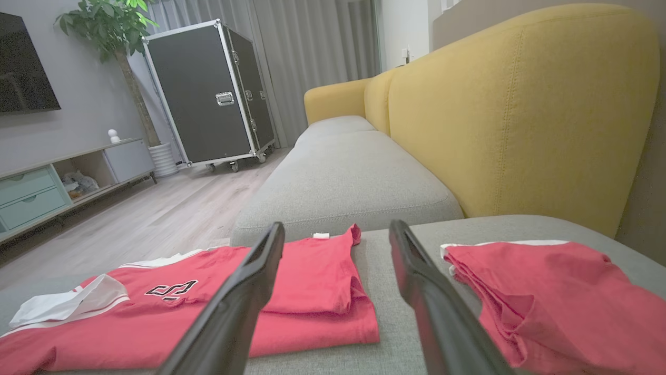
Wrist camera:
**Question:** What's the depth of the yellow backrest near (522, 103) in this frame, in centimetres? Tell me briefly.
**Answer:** The yellow backrest near (522, 103) is at a depth of 45 centimetres.

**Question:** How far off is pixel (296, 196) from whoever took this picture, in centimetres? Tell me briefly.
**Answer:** From where the picture was taken, pixel (296, 196) is about 65 centimetres away.

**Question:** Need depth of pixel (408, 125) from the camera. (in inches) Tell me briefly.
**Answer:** From where the picture was taken, pixel (408, 125) is about 43 inches away.

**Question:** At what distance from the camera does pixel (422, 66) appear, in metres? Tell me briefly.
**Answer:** Pixel (422, 66) lies at roughly 0.93 metres from the camera.

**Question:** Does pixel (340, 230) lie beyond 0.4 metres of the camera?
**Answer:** Yep.

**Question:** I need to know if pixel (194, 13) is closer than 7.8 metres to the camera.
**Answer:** Yep.

